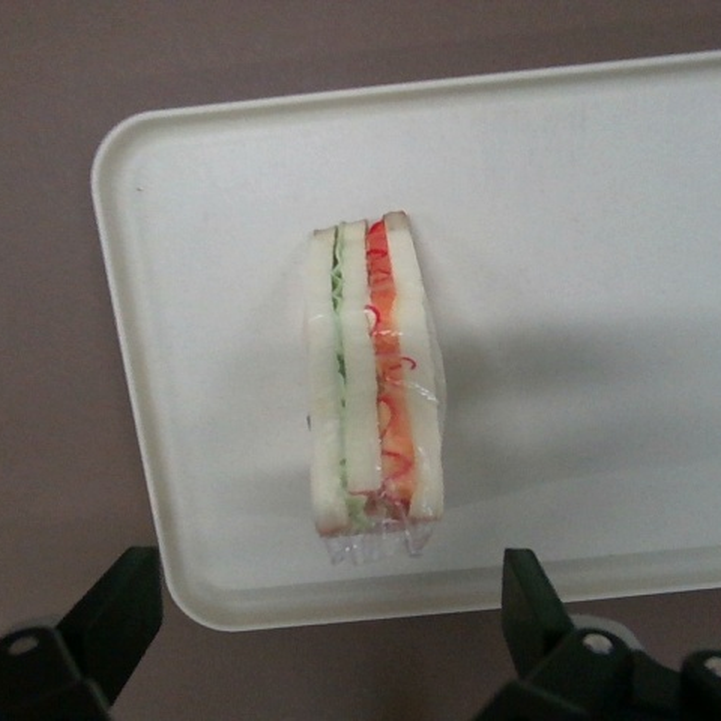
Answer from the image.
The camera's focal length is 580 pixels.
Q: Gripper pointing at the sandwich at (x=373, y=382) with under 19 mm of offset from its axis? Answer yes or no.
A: No.
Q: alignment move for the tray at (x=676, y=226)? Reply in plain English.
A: The alignment correction needed for the tray at (x=676, y=226) in the gripper's own frame is 156 mm to the right and 100 mm up.
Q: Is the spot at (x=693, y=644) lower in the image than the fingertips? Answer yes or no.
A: Yes.
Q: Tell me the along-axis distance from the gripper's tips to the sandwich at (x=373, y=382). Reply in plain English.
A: Ignoring sideways offset, the sandwich at (x=373, y=382) is ahead of the fingertips along the tool axis by 57 mm.
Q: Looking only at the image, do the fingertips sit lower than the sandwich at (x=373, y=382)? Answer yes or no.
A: Yes.
